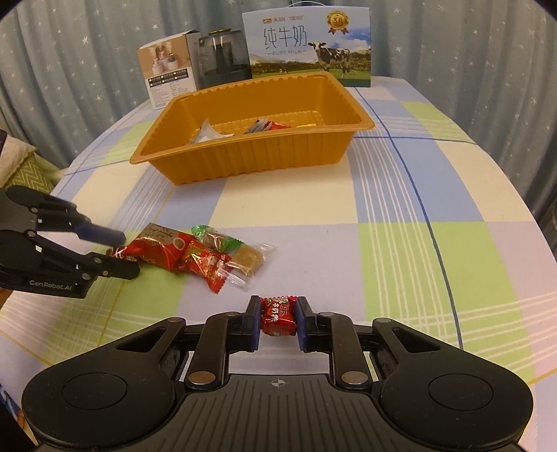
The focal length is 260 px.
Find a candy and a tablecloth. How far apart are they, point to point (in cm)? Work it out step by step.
Candy: pixel (279, 315), depth ≈ 12.5 cm
Tablecloth: pixel (400, 243), depth ≈ 21.2 cm
Difference in the image plane ≈ 11.3 cm
Depth difference = 21.2 - 12.5 = 8.7 cm
Distance = sqrt(difference in the image plane^2 + depth difference^2) = sqrt(11.3^2 + 8.7^2) = 14.3 cm
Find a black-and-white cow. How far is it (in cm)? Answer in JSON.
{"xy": [328, 54], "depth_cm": 45.5}
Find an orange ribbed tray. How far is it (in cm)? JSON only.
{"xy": [244, 156], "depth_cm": 27.6}
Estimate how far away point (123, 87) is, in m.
0.712
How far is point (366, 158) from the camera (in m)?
0.303
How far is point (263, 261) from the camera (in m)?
0.213
